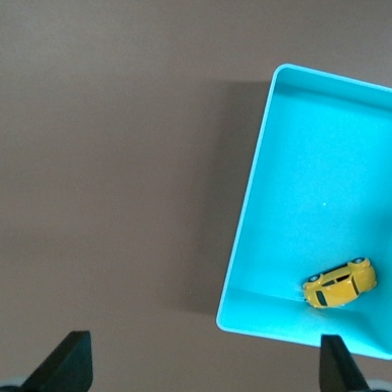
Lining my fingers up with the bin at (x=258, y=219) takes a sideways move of 0.047 meters to the right.
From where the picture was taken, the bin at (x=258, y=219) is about 0.551 meters away.
